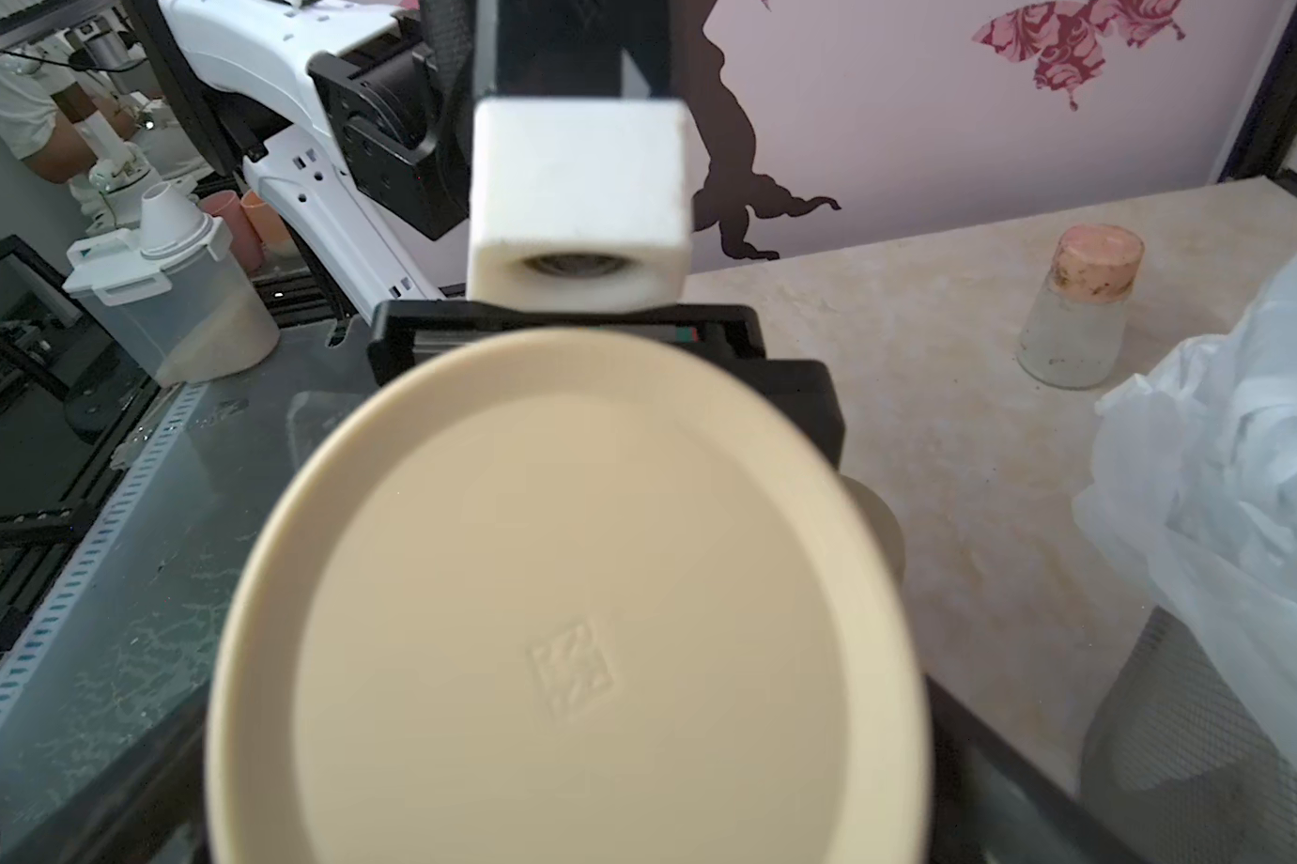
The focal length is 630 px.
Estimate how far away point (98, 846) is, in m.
0.066
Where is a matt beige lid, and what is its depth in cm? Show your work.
Pixel: (569, 696)
Edges: (225, 629), (905, 629)
Apparent size = 905 - 225 = 680 px
Actual size ~ 7.7 cm
Depth = focal length * actual size / apparent size = 630 * 7.7 / 680 = 7.1 cm
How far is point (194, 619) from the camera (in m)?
0.555
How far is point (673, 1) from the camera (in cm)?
9.2
